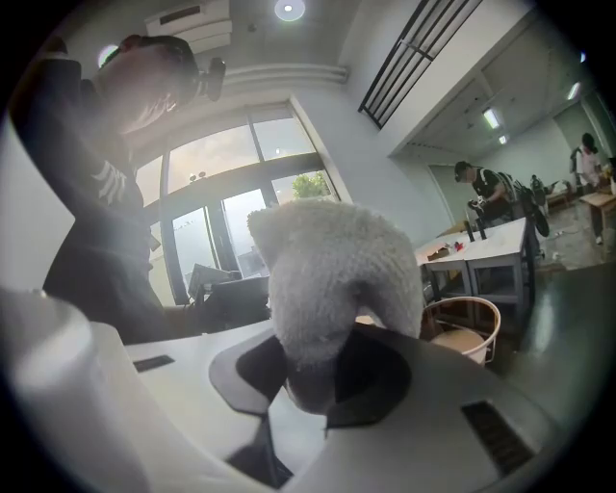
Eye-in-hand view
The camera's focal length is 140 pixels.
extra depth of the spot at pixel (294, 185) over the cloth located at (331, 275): 2.07m.
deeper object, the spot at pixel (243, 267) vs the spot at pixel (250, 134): The spot at pixel (250, 134).
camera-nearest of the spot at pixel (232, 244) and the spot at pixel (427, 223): The spot at pixel (232, 244).
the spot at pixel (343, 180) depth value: 1.91m.
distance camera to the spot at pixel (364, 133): 2.18m.
